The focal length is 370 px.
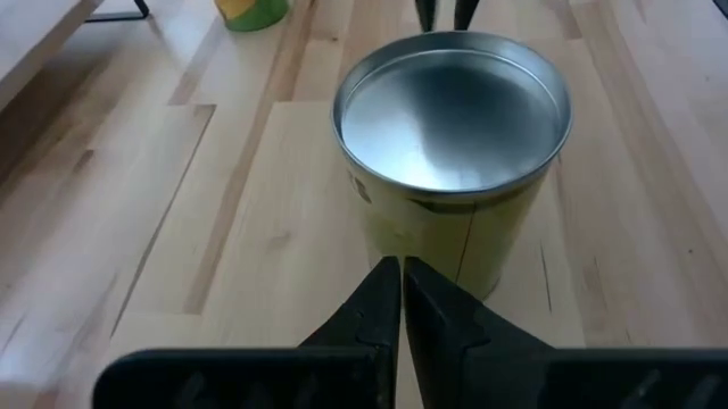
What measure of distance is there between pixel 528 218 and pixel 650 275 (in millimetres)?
58

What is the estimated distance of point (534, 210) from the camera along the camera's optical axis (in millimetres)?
193

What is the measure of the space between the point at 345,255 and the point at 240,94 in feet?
0.530

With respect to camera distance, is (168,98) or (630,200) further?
(168,98)

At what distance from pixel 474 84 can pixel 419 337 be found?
0.252ft

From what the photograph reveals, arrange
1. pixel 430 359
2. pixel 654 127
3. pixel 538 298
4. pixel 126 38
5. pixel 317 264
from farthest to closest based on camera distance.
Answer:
pixel 126 38 > pixel 654 127 > pixel 317 264 > pixel 538 298 > pixel 430 359

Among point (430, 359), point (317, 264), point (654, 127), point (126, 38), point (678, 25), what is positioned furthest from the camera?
point (126, 38)

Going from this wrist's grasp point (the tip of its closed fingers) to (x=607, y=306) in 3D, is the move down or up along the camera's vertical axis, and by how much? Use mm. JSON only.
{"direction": "down", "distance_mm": 25}

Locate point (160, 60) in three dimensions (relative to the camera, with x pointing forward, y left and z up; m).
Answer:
(0.313, 0.177, 0.127)

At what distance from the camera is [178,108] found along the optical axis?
0.274m

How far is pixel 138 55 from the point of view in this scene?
1.061 ft

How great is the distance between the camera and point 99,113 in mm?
281

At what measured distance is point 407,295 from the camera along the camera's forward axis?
90mm

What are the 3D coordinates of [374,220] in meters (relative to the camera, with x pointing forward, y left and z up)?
(0.119, -0.002, -0.004)

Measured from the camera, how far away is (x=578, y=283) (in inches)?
6.66

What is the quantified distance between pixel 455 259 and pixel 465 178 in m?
0.035

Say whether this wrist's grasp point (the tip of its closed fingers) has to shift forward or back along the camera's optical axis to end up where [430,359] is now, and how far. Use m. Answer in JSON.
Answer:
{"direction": "back", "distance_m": 0.036}

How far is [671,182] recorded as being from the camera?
194 mm

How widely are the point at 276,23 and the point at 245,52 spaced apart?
0.150 feet

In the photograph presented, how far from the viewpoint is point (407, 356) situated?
0.161 metres

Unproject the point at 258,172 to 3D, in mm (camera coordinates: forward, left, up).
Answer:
(229, 68, 23)

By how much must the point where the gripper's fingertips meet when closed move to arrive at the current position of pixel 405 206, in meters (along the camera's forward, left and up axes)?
(-0.008, 0.000, 0.020)

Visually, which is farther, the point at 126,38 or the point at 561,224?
the point at 126,38

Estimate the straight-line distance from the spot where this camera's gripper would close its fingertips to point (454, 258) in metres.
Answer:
0.021

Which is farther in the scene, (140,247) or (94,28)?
(94,28)

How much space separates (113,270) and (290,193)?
0.106m

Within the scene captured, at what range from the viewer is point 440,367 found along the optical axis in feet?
0.223
